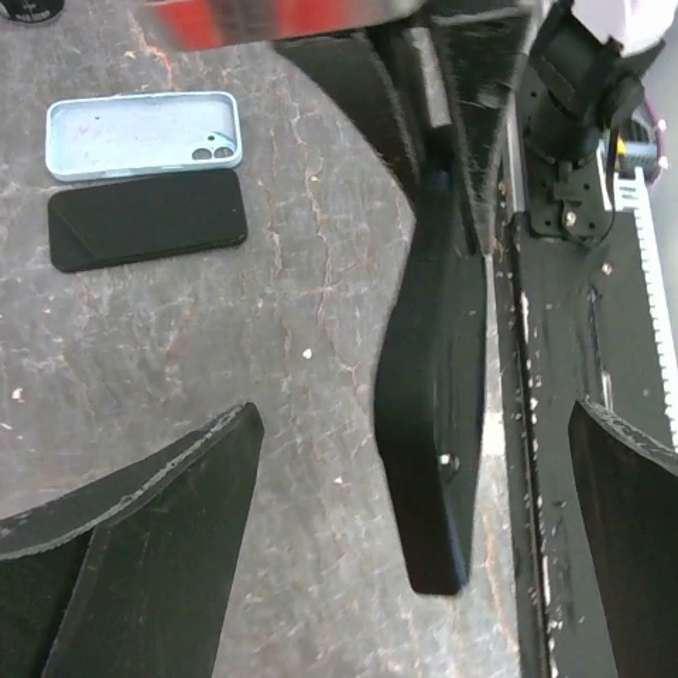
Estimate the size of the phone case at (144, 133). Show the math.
Physical size ≈ 15.6 cm
Edges: (45, 142), (239, 125)
Apparent size = √((239 − 45)² + (142 − 125)²) = 195 px
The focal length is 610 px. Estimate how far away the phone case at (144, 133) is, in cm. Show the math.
Depth = focal length × physical size ÷ apparent size = 610 × 15.6 ÷ 195 = 48.8 cm
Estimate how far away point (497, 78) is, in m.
0.15
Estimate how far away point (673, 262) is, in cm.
54.0
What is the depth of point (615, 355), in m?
0.50
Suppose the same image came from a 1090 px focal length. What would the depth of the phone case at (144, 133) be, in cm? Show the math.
Depth = focal length × physical size ÷ apparent size = 1090 × 15.6 ÷ 195 = 87.2 cm
